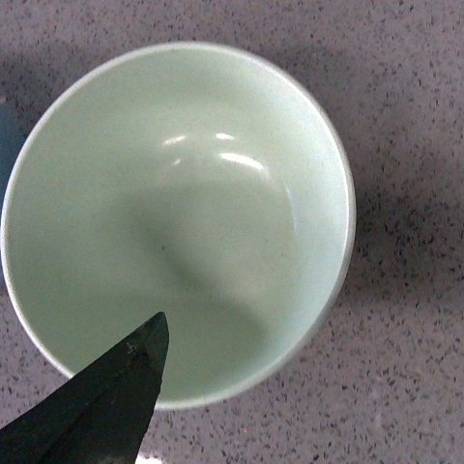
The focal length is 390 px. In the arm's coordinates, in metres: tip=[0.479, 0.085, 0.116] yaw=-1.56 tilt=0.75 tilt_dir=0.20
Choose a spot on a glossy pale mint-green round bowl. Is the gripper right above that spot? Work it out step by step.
Glossy pale mint-green round bowl: pixel (180, 188)
Spot straight below the gripper: (322, 322)
Gap right in the picture ≈ -0.072 m
Gap up in the picture ≈ 0.063 m
Picture right, in the arm's axes = (cos(yaw), sin(yaw)) = (cos(-1.56), sin(-1.56)) = (0.011, -1.000)
Picture up, in the arm's axes = (-sin(yaw), cos(yaw)) = (1.000, 0.011)
Move = gap right × picture right + gap up × picture up = -0.072 × (0.011, -1.000) + 0.063 × (1.000, 0.011) = (0.062, 0.073) m
Target = tip + move = (0.479, 0.085) + (0.062, 0.073) = (0.541, 0.158) m
Length of the move = √(0.062² + 0.073²) = 0.096 m
Lined up (within 0.02 m)? 0.096 ≥ 0.02, so no
